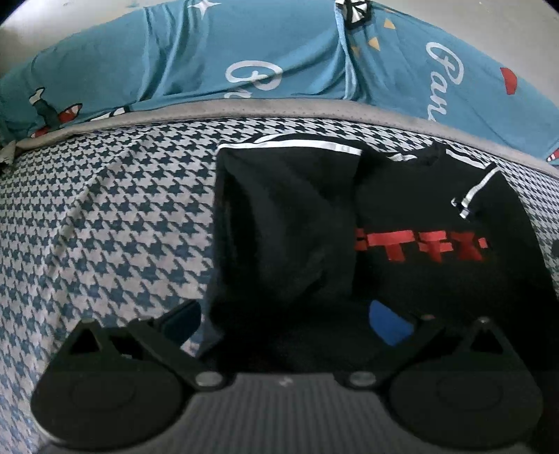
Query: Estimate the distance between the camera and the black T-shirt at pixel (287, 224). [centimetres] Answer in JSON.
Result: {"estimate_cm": 20.3}
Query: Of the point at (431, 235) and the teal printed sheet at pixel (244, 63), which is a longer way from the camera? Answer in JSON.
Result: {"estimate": "teal printed sheet at pixel (244, 63)"}
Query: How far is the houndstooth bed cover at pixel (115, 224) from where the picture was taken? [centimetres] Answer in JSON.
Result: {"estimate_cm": 20.3}
